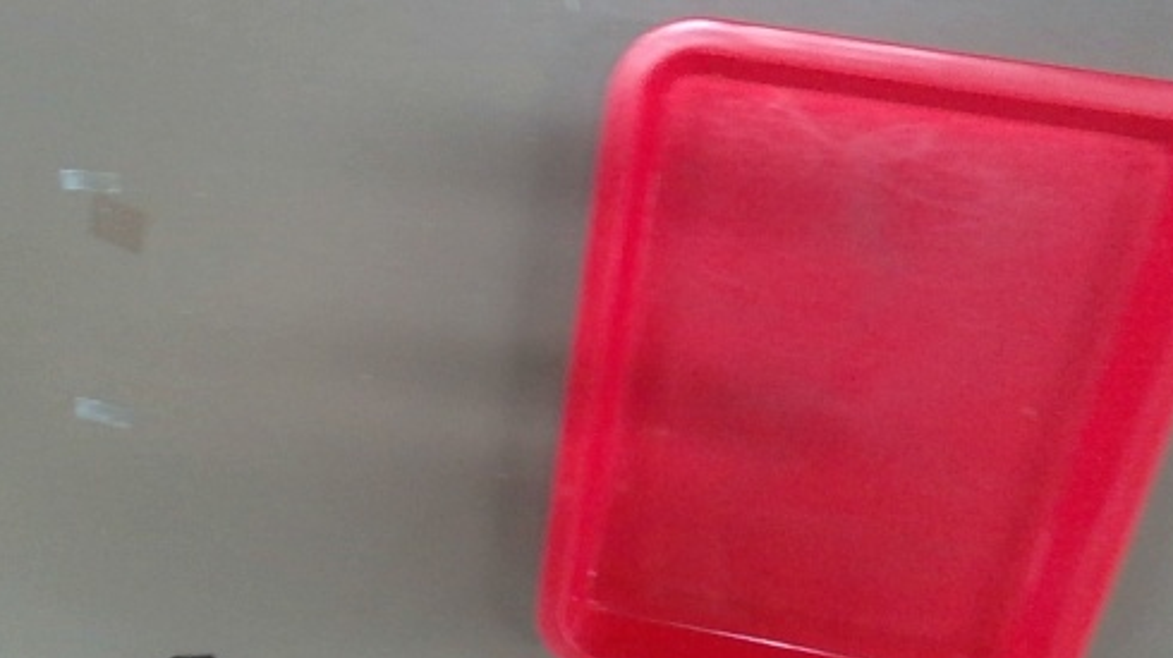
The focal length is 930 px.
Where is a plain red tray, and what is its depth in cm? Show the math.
Pixel: (903, 288)
Edge pixels: (575, 348), (1170, 431)
Size in pixels = sqrt((1170 - 575)^2 + (431 - 348)^2) = 601 px
Physical size ≈ 26.3 cm
Distance from the camera = focal length * physical size / size in pixels = 930 * 26.3 / 601 = 40.7 cm
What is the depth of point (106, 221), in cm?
48.2
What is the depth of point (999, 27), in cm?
38.7
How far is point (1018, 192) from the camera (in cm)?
40.4
